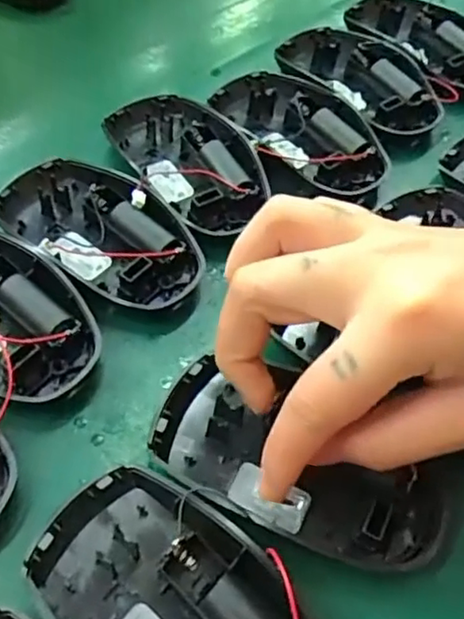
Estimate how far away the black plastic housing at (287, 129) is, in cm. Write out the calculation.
Endpoints: (260, 71), (356, 203)
True size ≈ 8.6 cm
Size in pixels = √((356 - 260)² + (203 - 71)²) = 163 px
Focal length ≈ 630 px
Depth = focal length · true size / size in pixels = 630 · 8.6 / 163 = 33.2 cm
